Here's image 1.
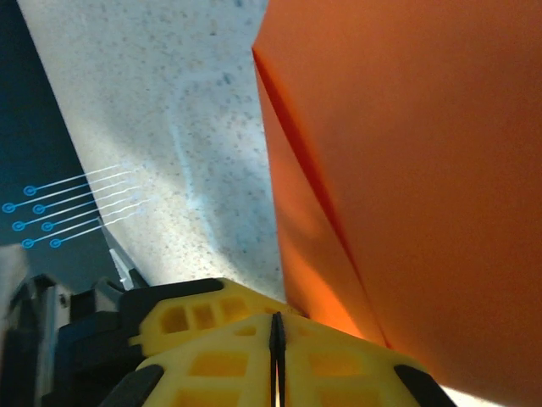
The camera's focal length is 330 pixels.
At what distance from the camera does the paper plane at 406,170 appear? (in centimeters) ~7.4 centimeters
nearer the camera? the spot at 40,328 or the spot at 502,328 The spot at 502,328
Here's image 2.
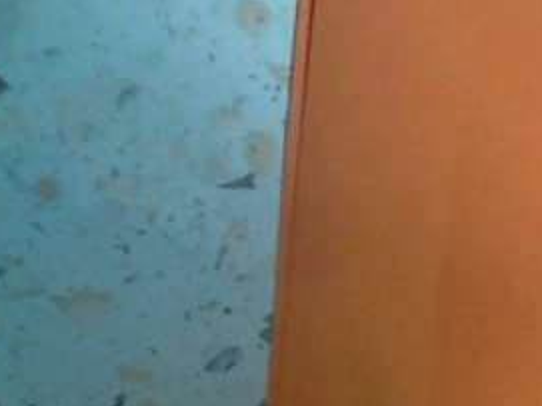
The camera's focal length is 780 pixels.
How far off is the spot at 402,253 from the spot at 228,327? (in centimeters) ~1.8 centimeters
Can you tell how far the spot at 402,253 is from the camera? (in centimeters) ~7.6 centimeters
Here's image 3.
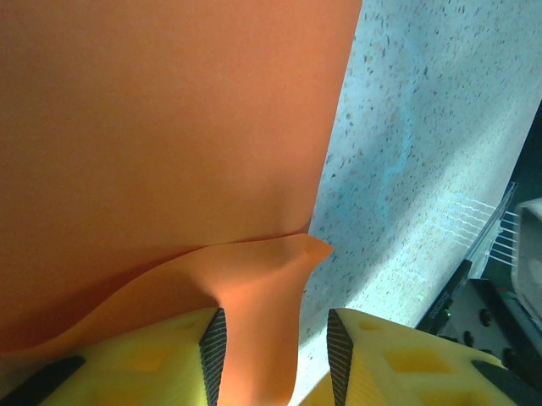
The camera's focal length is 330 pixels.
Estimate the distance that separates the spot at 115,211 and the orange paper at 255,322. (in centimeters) ~6.6 centimeters
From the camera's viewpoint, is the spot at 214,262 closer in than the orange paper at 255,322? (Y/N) Y
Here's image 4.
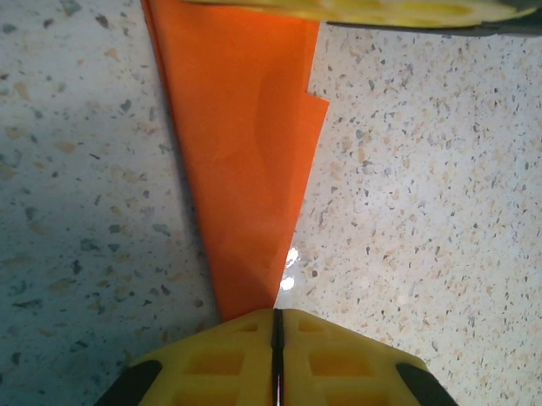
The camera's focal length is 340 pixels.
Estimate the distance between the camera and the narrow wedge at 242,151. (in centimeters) ~8.4 centimeters
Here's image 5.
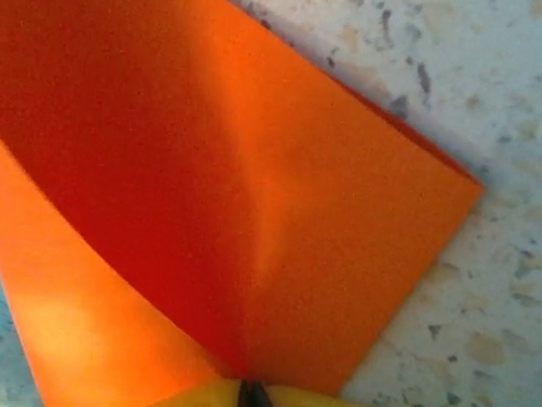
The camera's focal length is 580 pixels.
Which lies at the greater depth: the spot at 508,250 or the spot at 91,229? The spot at 91,229
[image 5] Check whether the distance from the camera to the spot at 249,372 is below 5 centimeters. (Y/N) N
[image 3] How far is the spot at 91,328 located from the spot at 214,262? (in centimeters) ~3.1 centimeters
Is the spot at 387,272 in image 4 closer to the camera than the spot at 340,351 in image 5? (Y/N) N
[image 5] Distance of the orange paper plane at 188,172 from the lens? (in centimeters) ~8.1 centimeters
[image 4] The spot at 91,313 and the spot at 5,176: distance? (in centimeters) ~3.2 centimeters
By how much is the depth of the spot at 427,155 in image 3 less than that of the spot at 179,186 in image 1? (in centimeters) 3.0 centimeters
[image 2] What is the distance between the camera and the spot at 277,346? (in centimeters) ~7.6 centimeters
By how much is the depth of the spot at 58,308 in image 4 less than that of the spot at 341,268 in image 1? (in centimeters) 3.6 centimeters
